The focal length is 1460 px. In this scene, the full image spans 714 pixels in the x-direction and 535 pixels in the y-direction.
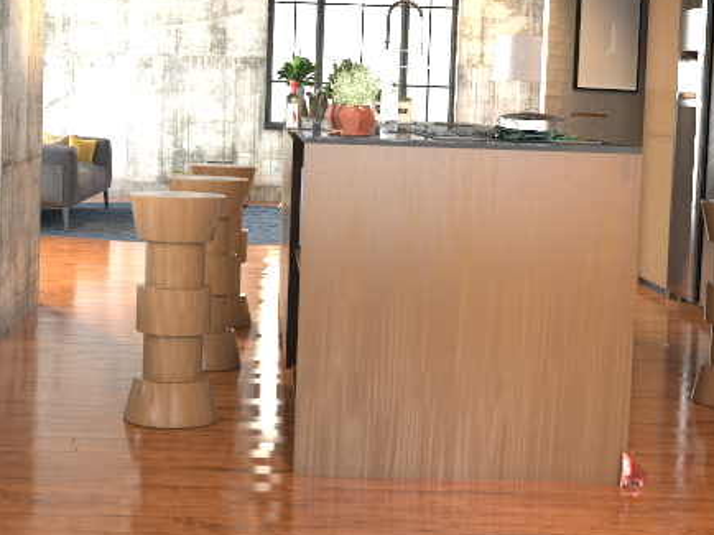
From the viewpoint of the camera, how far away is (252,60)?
18.9 m

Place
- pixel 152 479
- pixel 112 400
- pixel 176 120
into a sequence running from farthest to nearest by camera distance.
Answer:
pixel 176 120
pixel 112 400
pixel 152 479

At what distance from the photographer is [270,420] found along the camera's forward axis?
6346 mm

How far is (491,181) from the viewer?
5.39m

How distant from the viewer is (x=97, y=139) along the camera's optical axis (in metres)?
16.5

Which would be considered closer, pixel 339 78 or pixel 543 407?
pixel 543 407

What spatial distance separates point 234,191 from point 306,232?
6.67 feet

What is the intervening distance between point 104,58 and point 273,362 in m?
11.9

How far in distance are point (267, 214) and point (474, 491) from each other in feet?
38.3

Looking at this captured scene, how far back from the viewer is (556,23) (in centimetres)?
1185

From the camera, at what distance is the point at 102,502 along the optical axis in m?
4.99

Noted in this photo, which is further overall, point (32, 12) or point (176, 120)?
point (176, 120)

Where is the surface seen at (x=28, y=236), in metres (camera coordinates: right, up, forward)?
(-2.03, 0.19, 8.92)

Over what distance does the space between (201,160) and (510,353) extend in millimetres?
13341

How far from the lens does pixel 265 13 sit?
18847 mm

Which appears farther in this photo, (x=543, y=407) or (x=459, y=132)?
(x=459, y=132)

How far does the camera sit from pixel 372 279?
17.7 feet

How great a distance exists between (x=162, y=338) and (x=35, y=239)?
3332mm

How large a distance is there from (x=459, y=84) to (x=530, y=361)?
13.9 metres

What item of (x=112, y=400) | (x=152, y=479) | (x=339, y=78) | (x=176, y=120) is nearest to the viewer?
(x=152, y=479)

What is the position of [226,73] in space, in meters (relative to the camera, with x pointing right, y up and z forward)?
(-1.71, 2.54, 18.89)

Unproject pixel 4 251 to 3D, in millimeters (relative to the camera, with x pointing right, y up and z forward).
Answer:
(-1967, 91, 8052)

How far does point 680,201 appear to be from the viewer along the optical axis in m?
10.5
